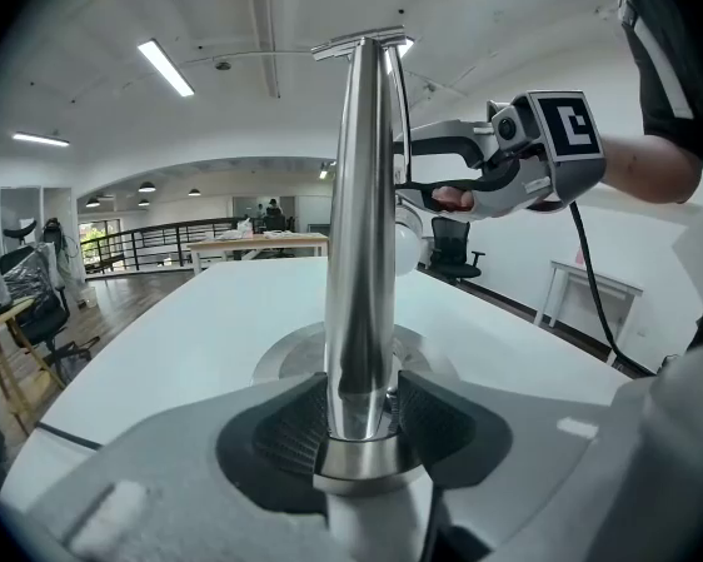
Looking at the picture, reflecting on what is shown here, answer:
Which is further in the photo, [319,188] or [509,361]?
[319,188]

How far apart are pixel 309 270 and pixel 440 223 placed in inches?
87.89

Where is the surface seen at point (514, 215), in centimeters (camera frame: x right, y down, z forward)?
(208.3, -83.9, 187.4)

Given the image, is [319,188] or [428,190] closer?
[428,190]

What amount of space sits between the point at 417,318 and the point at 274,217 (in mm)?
3958

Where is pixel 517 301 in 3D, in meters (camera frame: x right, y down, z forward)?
(2.189, 0.267, 1.992)

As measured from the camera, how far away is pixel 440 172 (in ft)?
9.479

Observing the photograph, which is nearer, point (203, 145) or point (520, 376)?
point (520, 376)

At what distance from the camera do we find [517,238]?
1.902 metres

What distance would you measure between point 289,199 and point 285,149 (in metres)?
1.673

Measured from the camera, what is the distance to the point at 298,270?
0.502m

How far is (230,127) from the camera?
2.632 metres

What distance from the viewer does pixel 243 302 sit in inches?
12.01

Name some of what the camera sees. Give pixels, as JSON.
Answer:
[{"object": "upright pole", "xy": [364, 215]}]

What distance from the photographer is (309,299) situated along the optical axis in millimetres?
325

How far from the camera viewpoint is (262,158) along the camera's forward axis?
312.6 centimetres

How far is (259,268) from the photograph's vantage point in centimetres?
51.9

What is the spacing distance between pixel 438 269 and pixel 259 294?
2008 mm
